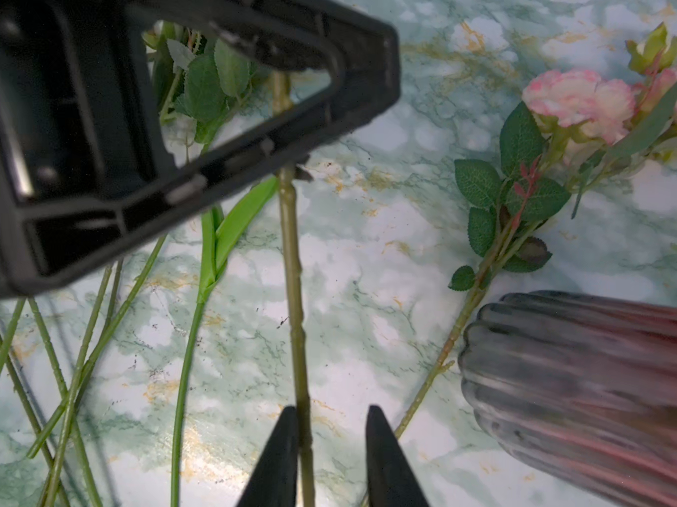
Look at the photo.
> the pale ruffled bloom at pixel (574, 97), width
That'd be about 3.8 cm.
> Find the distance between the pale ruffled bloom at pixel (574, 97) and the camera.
Roughly 23.3 cm from the viewpoint.
